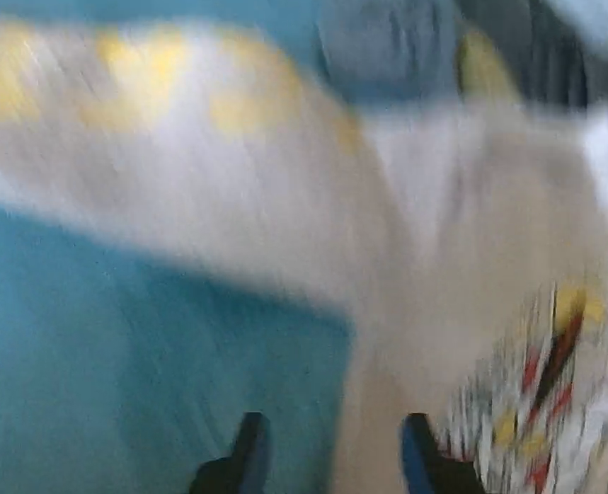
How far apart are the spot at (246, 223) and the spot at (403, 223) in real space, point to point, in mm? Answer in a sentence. A straight line from the spot at (246, 223) to the spot at (403, 223) would be 96 mm long.
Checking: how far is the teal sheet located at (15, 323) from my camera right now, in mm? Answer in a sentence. In this image, the depth of the teal sheet located at (15, 323) is roughly 147 mm.
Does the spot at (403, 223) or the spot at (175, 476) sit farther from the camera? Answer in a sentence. Of the spot at (403, 223) and the spot at (175, 476), the one sitting further away is the spot at (403, 223).
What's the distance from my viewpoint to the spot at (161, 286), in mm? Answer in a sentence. Looking through the camera, the spot at (161, 286) is about 182 mm away.
